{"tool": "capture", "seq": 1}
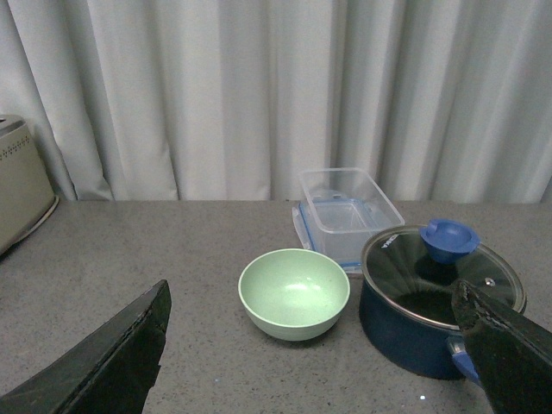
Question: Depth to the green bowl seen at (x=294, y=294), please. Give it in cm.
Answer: Estimated at 46.5 cm.

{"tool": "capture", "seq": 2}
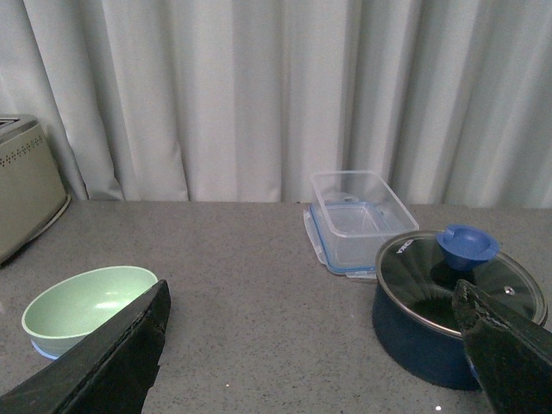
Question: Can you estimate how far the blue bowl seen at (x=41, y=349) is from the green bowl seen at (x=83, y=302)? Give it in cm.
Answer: It's about 9.2 cm.

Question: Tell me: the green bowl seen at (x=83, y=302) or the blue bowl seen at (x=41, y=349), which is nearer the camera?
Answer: The blue bowl sits closer.

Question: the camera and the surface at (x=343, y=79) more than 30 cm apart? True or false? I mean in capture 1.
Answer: true

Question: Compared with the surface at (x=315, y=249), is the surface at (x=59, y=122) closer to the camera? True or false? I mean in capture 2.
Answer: false

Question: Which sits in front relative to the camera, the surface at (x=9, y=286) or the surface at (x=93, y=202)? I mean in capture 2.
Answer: The surface at (x=9, y=286).

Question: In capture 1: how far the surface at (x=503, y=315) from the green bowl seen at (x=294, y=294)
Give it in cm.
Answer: Looks like 39.4 cm.

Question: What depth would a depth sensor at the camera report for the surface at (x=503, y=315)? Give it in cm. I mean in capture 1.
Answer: The depth is 8.2 cm.

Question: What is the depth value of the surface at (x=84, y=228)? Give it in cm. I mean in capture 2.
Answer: I'd say 62.9 cm.

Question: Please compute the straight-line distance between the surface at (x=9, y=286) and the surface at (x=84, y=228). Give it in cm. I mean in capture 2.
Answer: 16.0 cm

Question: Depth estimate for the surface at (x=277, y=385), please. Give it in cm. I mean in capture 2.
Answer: The surface at (x=277, y=385) sits about 35.9 cm away.

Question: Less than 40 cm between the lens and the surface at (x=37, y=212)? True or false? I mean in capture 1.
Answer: false

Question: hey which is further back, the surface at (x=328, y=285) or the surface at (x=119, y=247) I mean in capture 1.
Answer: Farther: the surface at (x=119, y=247)

